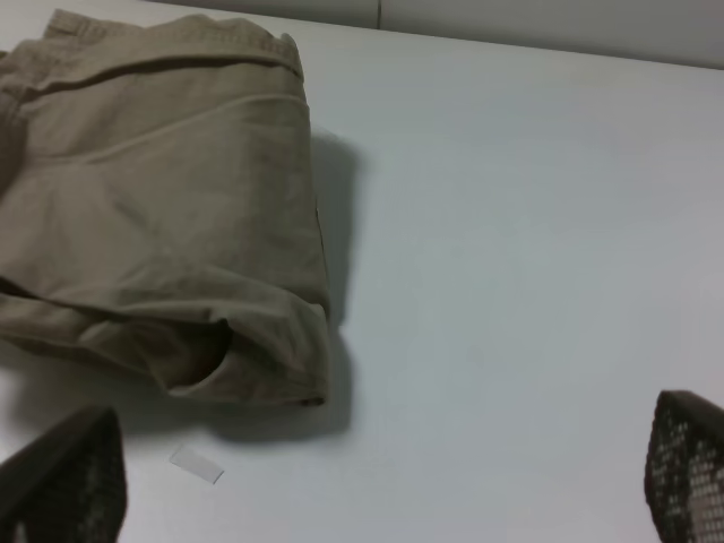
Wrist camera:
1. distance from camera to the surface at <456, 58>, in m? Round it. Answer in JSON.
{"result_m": 0.63}
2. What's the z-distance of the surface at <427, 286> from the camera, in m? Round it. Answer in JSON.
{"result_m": 0.46}
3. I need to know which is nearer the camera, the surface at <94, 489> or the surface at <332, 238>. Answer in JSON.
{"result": "surface at <94, 489>"}
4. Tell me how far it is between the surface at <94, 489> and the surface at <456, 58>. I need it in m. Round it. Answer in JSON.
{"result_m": 0.59}
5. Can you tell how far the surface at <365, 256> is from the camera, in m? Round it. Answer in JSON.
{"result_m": 0.48}
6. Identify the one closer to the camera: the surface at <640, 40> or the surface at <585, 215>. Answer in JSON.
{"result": "surface at <585, 215>"}
